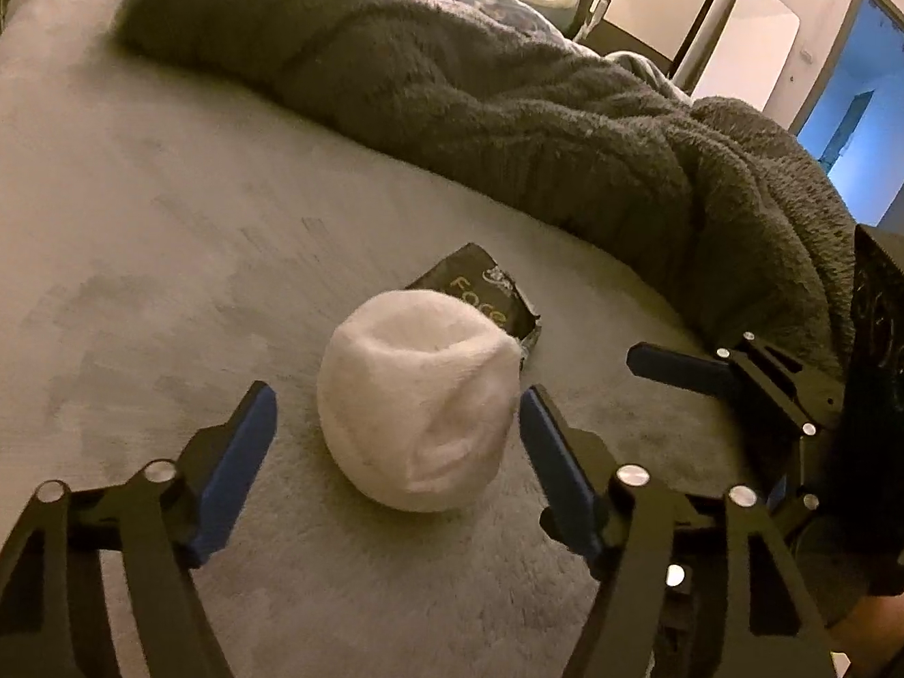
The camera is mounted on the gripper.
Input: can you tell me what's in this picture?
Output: a gripper's open fingers are on either side of a soft white wad, with a dark packet behind it on a grey fuzzy surface, a dark fleecy blanket further back, and another gripper off to the right.
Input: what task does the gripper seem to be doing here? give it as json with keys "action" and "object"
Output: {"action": "reaching to grasp", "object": "white crumpled wad"}
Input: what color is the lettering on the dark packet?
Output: gold or yellowish
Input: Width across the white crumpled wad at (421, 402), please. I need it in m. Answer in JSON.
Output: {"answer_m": 0.060}
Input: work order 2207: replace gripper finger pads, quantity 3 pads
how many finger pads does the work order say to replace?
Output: 3 pads
